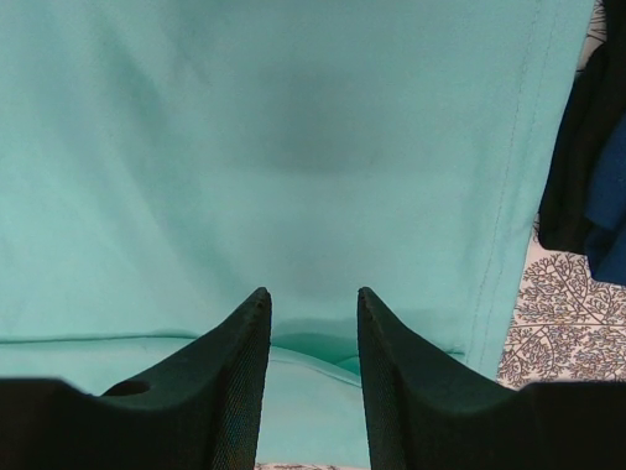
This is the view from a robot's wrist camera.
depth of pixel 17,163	0.20 m
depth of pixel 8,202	0.21 m
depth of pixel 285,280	0.22 m
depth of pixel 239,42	0.17 m
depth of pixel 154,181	0.20 m
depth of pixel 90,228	0.22 m
